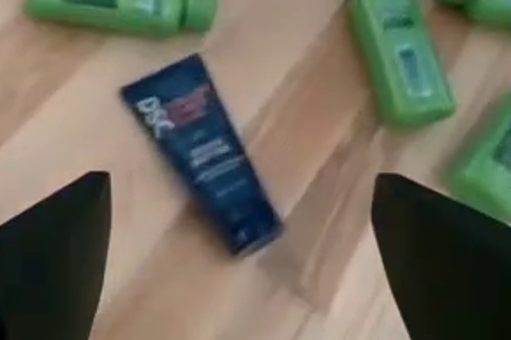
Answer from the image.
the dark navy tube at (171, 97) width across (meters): 0.037
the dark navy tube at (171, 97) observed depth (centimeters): 30.3
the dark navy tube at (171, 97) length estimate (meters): 0.105
